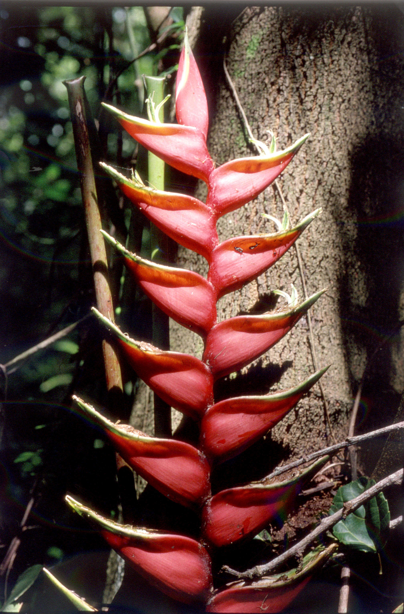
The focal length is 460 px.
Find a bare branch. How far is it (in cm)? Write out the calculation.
Pixel: (319, 529)
Endpoints: (237, 577), (403, 473)
Apparent size = √((403 - 237)² + (577 - 473)²) = 196 px
Real size ≈ 14.8 cm
Depth = focal length · real size / apparent size = 460 · 14.8 / 196 = 34.7 cm
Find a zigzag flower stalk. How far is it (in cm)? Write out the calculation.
Pixel: (217, 362)
Endpoints: (186, 40), (217, 611)
Apparent size = √((217 - 186)² + (611 - 40)²) = 572 px
Real size ≈ 42.5 cm
Depth = focal length · real size / apparent size = 460 · 42.5 / 572 = 34.2 cm
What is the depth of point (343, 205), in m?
0.474
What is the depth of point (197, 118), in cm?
38.9
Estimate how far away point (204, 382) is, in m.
0.341
